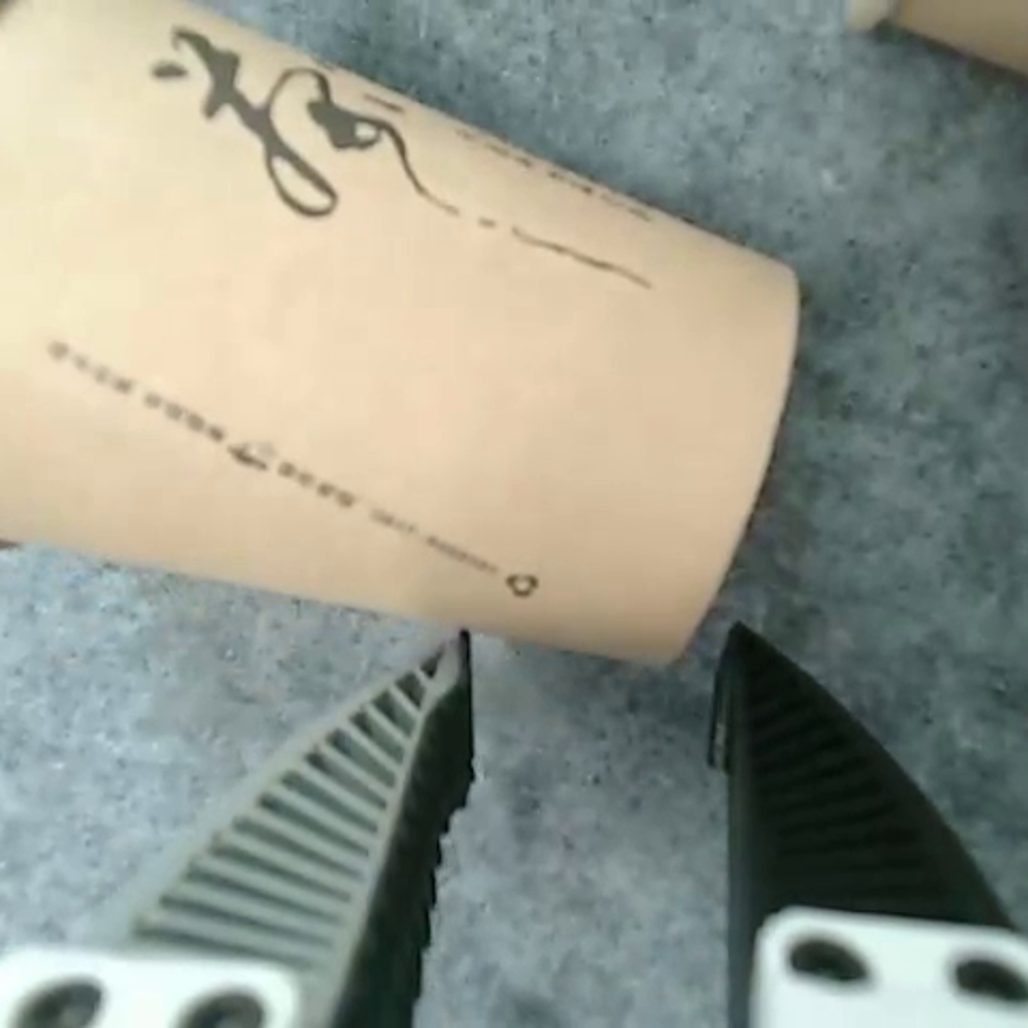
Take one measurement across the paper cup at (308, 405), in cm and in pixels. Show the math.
Physical size ≈ 5.6 cm
Endpoints: (276, 590), (365, 79)
Apparent size = √((365 - 276)² + (590 - 79)²) = 519 px
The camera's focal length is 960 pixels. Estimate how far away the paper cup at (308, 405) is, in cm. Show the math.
Depth = focal length · physical size / apparent size = 960 · 5.6 / 519 = 10.4 cm
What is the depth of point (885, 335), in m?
0.149
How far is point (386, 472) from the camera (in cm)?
9.8
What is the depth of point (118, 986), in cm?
7.0
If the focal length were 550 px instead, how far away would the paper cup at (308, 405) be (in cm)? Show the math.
Depth = focal length · physical size / apparent size = 550 · 5.6 / 519 = 5.9 cm
